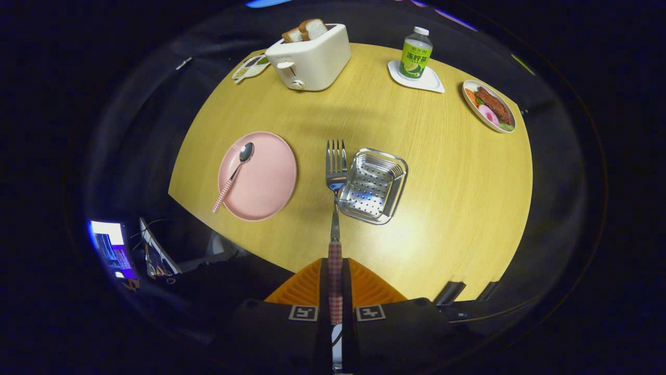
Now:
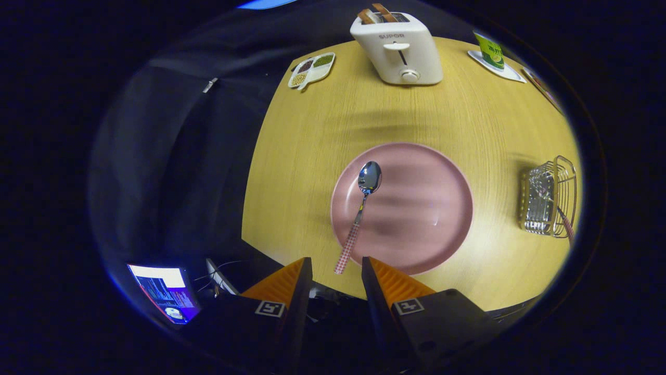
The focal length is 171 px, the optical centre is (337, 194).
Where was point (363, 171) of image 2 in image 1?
[242, 148]
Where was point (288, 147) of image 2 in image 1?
[212, 127]
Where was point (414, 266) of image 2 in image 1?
[259, 218]
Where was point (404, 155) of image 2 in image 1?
[269, 143]
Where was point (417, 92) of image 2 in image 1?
[303, 96]
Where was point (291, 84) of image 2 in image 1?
[234, 76]
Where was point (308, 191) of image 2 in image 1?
[214, 161]
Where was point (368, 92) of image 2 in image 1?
[273, 93]
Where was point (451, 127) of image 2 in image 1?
[310, 125]
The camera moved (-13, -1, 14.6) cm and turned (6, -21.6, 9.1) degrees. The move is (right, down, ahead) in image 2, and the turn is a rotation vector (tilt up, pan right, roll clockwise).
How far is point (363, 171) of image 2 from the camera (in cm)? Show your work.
In image 1: (242, 148)
Lens distortion: too large to triangulate
Depth ≈ 26.8 cm
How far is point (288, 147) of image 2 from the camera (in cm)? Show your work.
In image 1: (212, 127)
Lens distortion: too large to triangulate
Depth ≈ 38.8 cm
